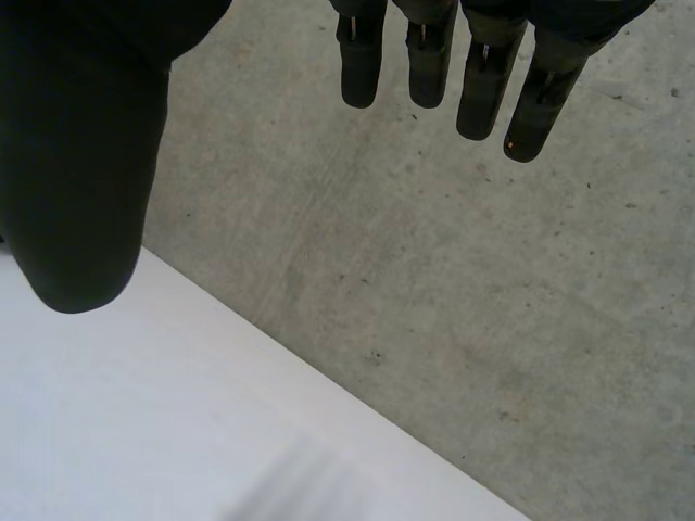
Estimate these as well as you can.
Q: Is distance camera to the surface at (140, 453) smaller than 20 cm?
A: no
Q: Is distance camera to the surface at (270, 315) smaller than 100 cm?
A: yes
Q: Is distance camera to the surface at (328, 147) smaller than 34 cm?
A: no
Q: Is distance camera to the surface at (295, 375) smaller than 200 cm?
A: yes
